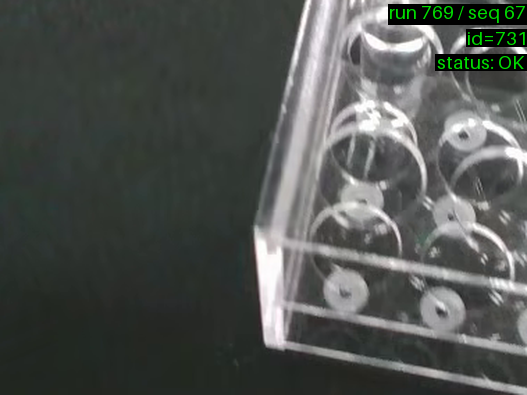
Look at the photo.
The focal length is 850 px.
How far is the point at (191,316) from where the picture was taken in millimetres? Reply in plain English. The camera is 215 millimetres from the point at (191,316).
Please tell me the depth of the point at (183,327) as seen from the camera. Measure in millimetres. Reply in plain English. It's 214 millimetres away.
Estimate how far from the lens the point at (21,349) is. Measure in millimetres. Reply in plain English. Approximately 213 millimetres.
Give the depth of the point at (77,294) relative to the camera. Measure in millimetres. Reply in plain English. 218 millimetres or so.
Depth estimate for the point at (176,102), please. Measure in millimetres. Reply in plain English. The point at (176,102) sits about 239 millimetres away.
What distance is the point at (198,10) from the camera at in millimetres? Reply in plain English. Roughly 252 millimetres.
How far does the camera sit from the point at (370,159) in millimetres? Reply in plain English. 227 millimetres.
